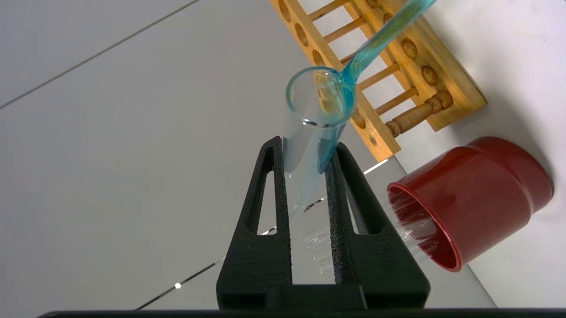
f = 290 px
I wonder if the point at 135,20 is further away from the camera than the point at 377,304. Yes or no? Yes
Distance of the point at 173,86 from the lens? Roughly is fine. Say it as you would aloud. Four hundred sixty-nine millimetres
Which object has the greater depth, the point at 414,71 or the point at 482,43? The point at 414,71
